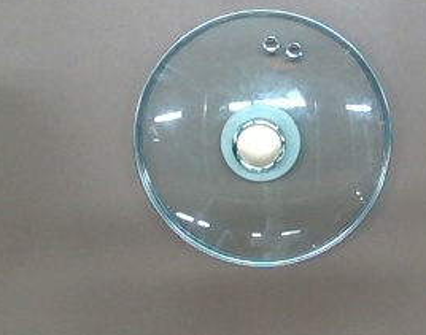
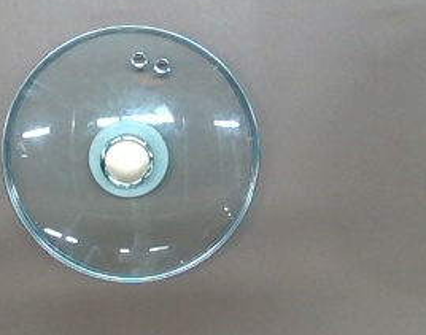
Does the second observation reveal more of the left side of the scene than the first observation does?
No
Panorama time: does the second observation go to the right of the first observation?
Yes
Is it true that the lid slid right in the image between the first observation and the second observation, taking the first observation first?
No
